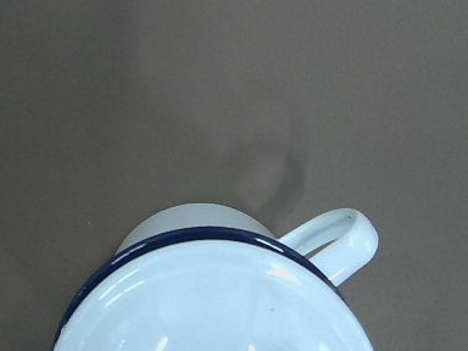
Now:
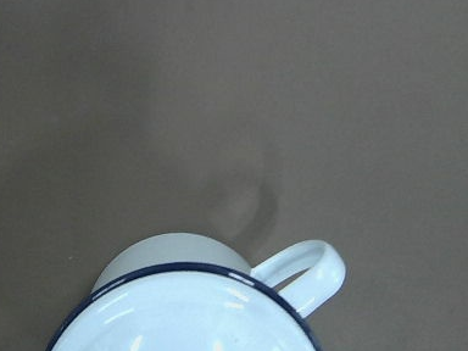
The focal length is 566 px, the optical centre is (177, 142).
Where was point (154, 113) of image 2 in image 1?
[177, 78]
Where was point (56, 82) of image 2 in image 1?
[76, 44]
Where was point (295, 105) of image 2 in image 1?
[325, 70]
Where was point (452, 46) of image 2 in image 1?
out of view
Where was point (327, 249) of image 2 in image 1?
[358, 217]
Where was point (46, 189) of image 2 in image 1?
[65, 155]
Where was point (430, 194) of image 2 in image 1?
[466, 165]
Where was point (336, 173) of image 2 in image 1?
[367, 142]
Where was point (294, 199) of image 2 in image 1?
[322, 168]
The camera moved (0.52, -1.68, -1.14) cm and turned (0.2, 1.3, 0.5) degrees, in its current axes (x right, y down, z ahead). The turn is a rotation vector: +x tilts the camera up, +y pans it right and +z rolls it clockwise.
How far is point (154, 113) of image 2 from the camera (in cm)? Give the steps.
Same point in image 1: (177, 78)
Lens distortion: small
Corrected for the turn = (177, 78) rotated by (-0.2, -1.3, -0.5) degrees = (164, 80)
Disparity in y = 80 − 113 = -33 px
Pixels from centre = 80 − 142 = -62 px
Depth = (focal length × move down − pixels from centre × move ahead) ÷ disparity = (566 × (-1.68) − (-62) × (-1.14)) ÷ (-33) = (-950.88 − 70.68) ÷ (-33) = -1021.56 ÷ (-33) = 31.0 cm
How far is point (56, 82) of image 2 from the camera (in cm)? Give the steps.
Same point in image 1: (76, 44)
Lens distortion: small
Corrected for the turn = (76, 44) rotated by (-0.2, -1.3, -0.5) degrees = (62, 47)
Disparity in y = 47 − 82 = -35 px
Pixels from centre = 47 − 142 = -95 px
Depth = (focal length × move down − pixels from centre × move ahead) ÷ disparity = (566 × (-1.68) − (-95) × (-1.14)) ÷ (-35) = (-950.88 − 108.3) ÷ (-35) = -1059.18 ÷ (-35) = 30.3 cm
